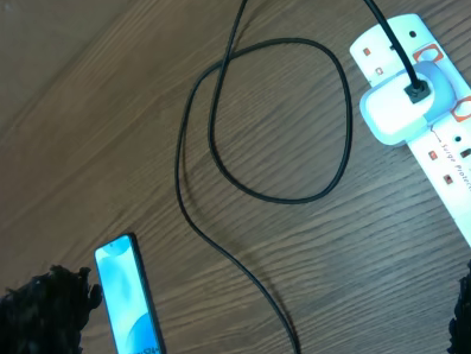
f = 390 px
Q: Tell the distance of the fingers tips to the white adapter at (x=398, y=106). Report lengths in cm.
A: 23.4 cm
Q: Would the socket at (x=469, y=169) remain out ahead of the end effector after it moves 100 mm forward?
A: Yep
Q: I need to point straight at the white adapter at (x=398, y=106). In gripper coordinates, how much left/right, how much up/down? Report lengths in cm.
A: Right: 9.3 cm and down: 2.2 cm
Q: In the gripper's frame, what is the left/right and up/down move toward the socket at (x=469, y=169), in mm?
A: Right: 150 mm and down: 67 mm
